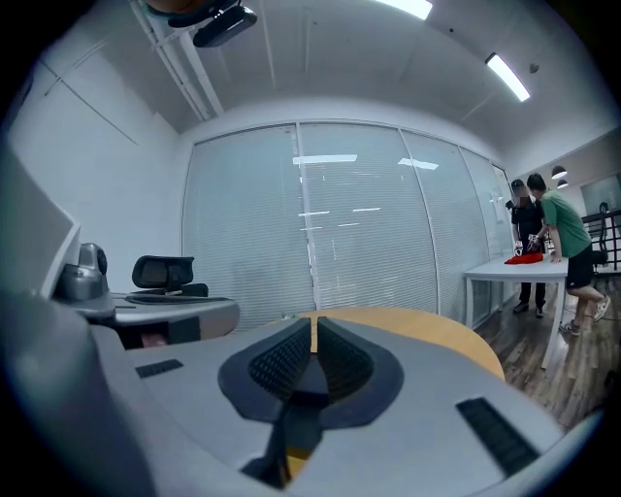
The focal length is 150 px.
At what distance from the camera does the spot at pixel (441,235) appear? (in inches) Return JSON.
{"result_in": 45.5}

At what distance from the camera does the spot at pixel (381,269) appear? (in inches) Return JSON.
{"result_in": 42.8}

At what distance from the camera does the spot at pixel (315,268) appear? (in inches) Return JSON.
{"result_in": 41.7}

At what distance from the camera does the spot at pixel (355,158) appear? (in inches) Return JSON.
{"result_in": 46.6}

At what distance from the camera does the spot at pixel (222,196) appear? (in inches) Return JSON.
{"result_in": 42.5}

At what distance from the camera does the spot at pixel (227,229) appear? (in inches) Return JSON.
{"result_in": 41.5}

